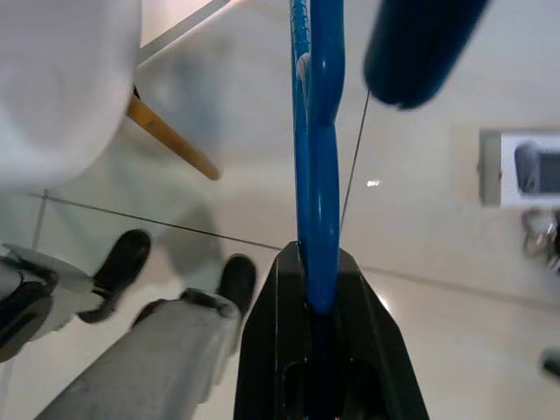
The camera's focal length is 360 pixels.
- depth gap the surface at column 470, row 152 vs the surface at column 256, row 332 (cm): 55.9
- depth gap the wooden chair leg at column 171, row 140 vs the surface at column 338, row 277 (cm): 41.9
- depth gap the surface at column 108, row 113 vs the surface at column 319, row 244 (cm): 20.7
- depth gap the surface at column 227, row 178 vs the surface at column 126, row 80 (cm): 37.1
- 3D distance between the wooden chair leg at column 171, row 140 and the surface at column 256, row 332 (cm): 46.8
- 3D dist the surface at column 338, row 277 to the surface at column 227, row 178 (cm): 58.5
